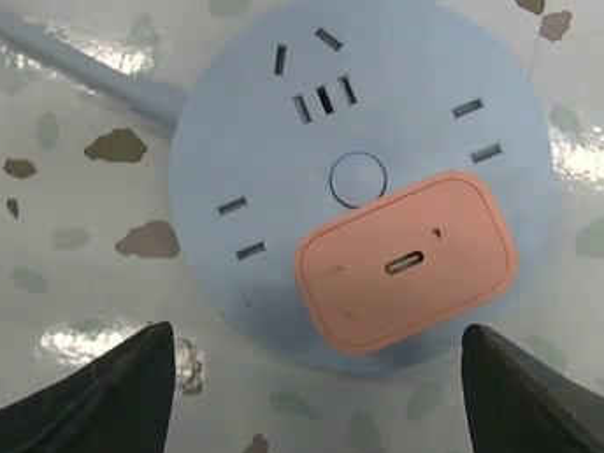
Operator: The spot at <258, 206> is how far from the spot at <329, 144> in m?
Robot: 0.024
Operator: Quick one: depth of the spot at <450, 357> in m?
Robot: 0.204
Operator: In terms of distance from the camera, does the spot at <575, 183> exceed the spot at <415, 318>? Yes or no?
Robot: yes
